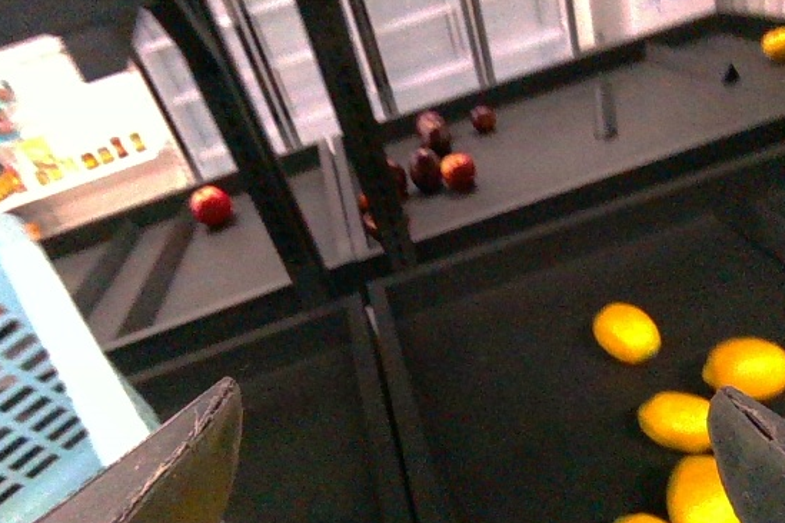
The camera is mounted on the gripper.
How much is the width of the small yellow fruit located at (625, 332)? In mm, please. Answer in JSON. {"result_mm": 85}
